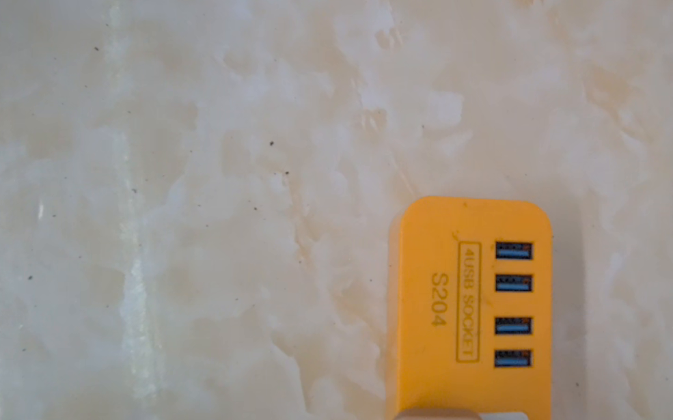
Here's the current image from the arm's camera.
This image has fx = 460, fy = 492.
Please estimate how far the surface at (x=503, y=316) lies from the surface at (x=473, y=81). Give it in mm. roughly 86 mm
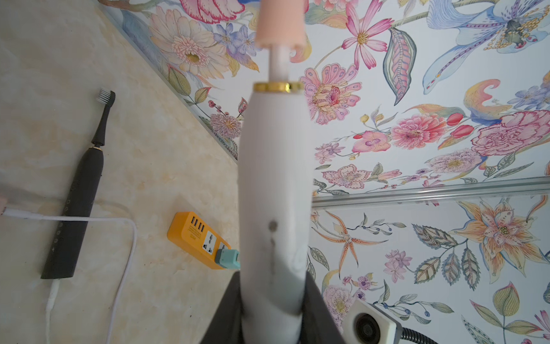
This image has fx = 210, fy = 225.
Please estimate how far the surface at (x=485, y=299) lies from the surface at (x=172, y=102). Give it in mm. roughly 916 mm
